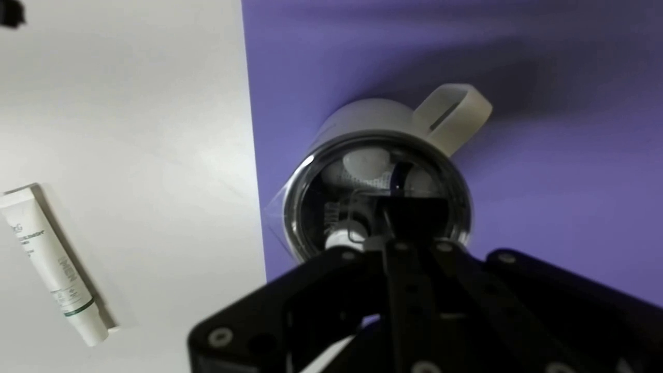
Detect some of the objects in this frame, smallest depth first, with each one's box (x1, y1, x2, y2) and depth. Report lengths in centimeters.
white mug: [309, 84, 493, 157], 16.6 cm
white cosmetic tube: [0, 188, 108, 347], 29.3 cm

